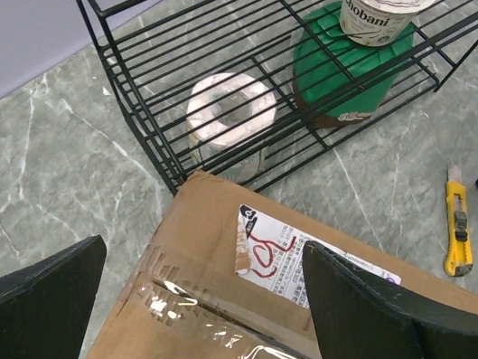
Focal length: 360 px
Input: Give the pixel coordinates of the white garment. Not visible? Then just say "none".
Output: none
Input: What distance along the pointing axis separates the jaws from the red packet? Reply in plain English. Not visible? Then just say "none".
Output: none
Input: Compute the distance between the fingertips and the white roll. Reply in plain English. Not visible? Then just say "none".
Output: approx 10.7 in
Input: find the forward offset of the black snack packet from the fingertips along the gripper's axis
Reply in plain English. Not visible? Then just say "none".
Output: none
